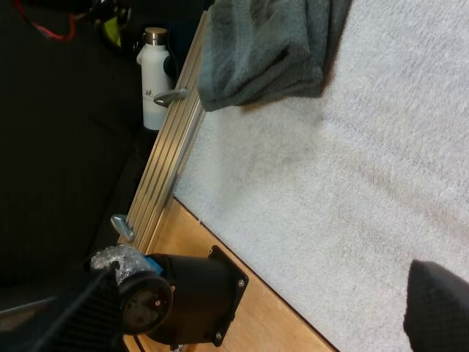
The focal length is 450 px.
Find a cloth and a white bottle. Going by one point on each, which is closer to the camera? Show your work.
Cloth: pixel (269, 49), depth ≈ 45.7 cm
White bottle: pixel (152, 55), depth ≈ 115.1 cm
Comparison: 45.7 < 115.1
Closer: cloth
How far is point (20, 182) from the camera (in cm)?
117.3
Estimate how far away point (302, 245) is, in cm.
45.8
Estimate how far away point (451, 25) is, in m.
0.37
